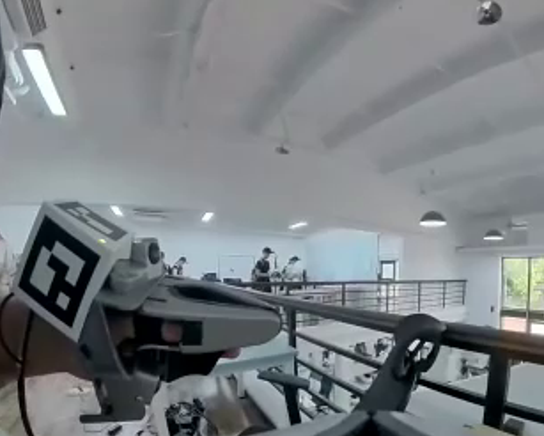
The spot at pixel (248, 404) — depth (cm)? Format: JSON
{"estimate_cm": 210.6}
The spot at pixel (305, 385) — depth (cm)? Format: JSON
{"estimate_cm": 100.2}
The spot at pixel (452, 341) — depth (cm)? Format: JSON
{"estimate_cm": 62.0}
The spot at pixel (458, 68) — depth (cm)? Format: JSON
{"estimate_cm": 266.2}
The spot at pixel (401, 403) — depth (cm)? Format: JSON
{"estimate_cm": 47.0}
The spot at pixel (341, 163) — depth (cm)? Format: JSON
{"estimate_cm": 554.0}
